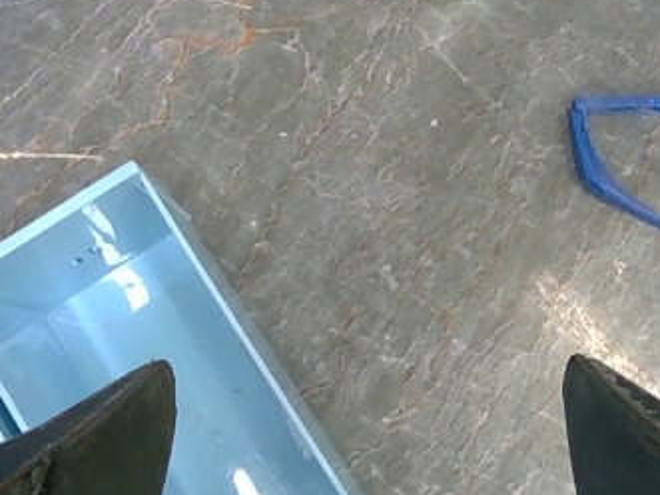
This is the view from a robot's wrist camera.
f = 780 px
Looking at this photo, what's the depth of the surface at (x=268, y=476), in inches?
11.9
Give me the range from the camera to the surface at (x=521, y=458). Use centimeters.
30.2
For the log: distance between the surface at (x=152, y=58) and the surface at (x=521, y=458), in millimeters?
223
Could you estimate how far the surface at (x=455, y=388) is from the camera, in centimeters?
30.8
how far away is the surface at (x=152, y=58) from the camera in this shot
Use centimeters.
33.6
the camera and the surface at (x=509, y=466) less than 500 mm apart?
Yes
